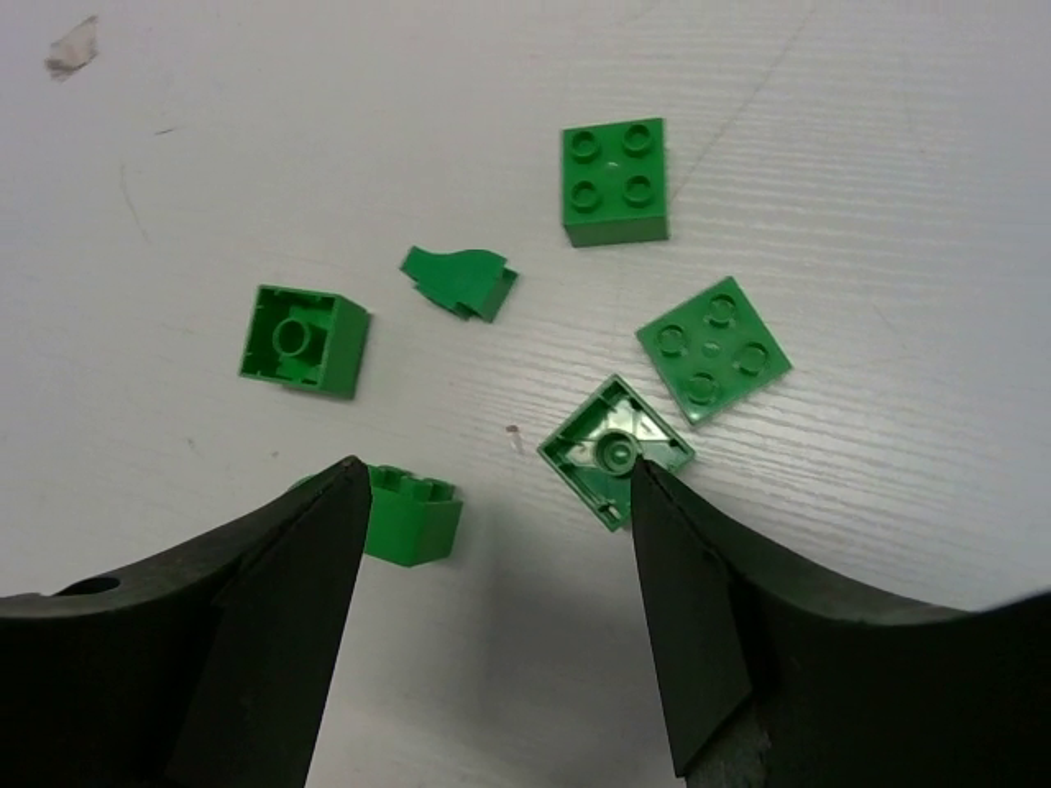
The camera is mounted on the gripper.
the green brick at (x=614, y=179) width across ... 3.1cm
